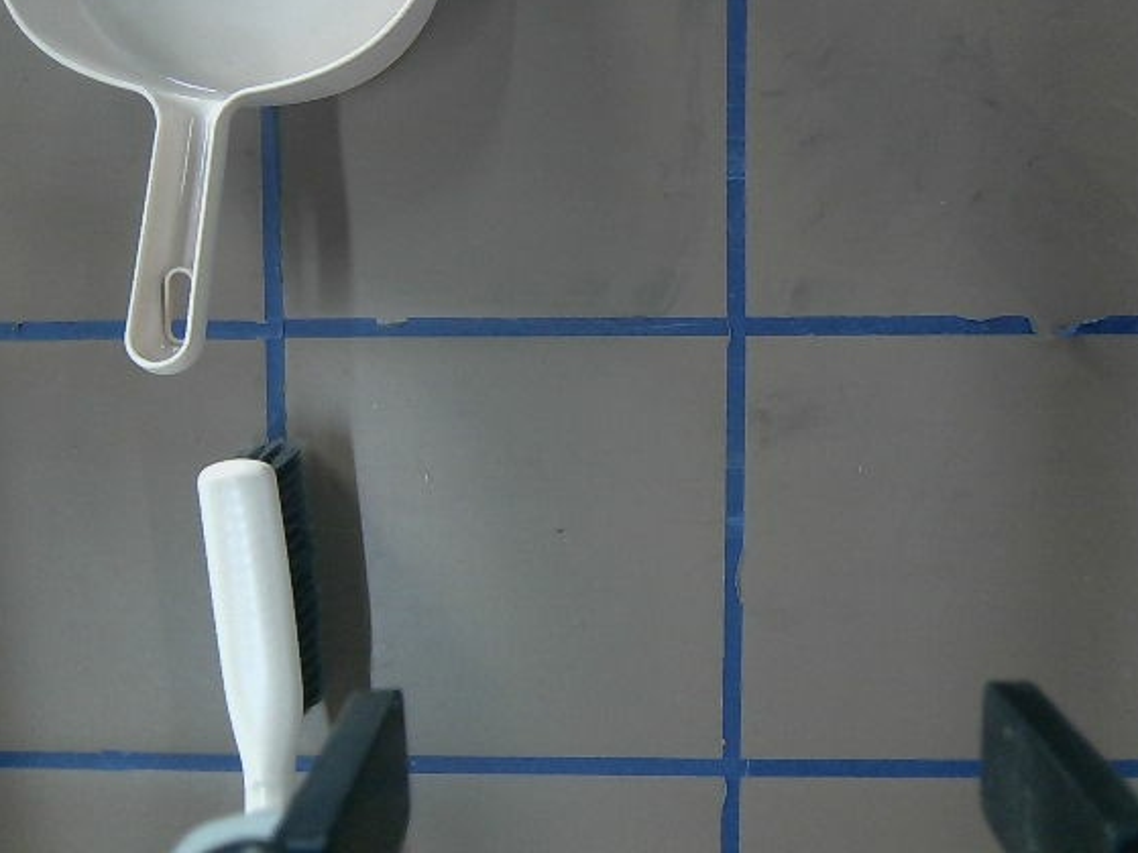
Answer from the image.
Say someone nudges the dustpan handle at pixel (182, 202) straight toward the middle of the picture. Would it slide right or left?
Right.

Which way, left or right, should the robot turn its wrist to bring the dustpan handle to the middle of the picture?
Left.

